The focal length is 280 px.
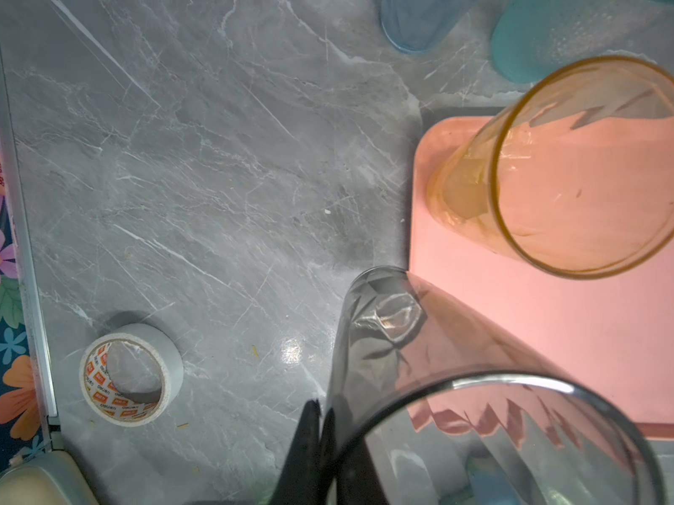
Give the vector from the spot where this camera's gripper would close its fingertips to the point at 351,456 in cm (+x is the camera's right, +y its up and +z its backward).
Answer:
(0.7, 0.4, 2.3)

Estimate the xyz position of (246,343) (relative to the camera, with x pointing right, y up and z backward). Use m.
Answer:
(-0.092, -0.086, -0.284)

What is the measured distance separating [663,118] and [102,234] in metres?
0.40

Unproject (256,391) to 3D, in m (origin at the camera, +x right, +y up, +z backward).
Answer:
(-0.084, -0.135, -0.290)

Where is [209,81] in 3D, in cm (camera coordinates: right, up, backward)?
(-11.5, 14.4, -25.4)

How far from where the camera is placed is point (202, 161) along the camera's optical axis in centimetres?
26.3

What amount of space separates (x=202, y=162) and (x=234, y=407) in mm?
233

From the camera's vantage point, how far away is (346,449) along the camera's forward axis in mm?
66

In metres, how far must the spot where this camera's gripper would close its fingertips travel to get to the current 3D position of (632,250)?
0.14

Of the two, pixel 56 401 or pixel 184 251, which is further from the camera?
pixel 56 401

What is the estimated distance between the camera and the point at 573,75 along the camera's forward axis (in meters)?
0.11

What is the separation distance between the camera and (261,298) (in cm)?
27.7

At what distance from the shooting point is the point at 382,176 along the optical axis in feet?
0.85

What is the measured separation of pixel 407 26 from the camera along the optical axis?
0.796 feet

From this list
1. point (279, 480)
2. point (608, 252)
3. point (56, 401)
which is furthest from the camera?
point (56, 401)

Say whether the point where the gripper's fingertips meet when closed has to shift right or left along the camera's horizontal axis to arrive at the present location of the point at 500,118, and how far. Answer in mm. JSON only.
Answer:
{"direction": "right", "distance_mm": 73}

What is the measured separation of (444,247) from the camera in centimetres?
26.1

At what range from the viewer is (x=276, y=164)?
26.1cm

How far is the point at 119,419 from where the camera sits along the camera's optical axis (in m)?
0.27

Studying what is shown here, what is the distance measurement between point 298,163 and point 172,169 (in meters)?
0.12

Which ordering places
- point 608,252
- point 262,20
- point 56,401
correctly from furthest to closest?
point 56,401
point 262,20
point 608,252

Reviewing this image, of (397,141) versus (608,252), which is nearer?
(608,252)

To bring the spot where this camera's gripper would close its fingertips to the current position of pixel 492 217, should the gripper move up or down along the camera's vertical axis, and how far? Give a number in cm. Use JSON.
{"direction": "up", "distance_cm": 6.5}

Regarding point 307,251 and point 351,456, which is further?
point 307,251

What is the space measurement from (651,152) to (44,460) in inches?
20.74

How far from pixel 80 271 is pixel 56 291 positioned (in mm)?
35

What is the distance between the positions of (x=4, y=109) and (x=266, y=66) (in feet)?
0.84
